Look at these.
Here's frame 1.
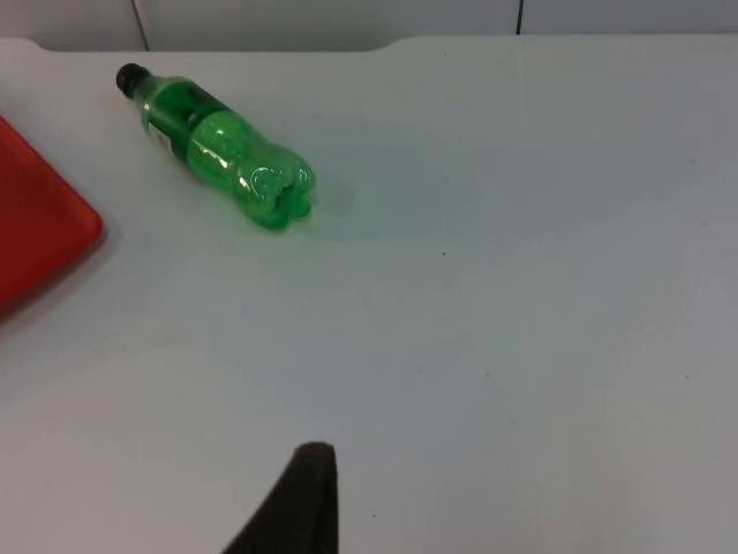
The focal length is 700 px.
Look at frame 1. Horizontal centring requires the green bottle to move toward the right.
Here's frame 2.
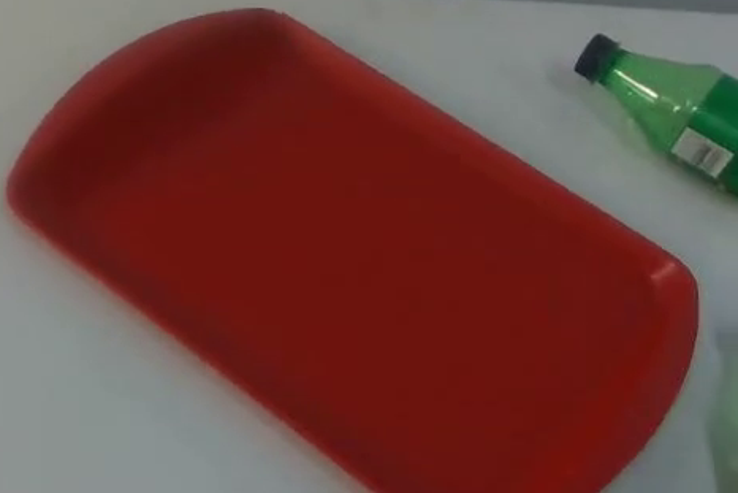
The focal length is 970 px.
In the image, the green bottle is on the right.
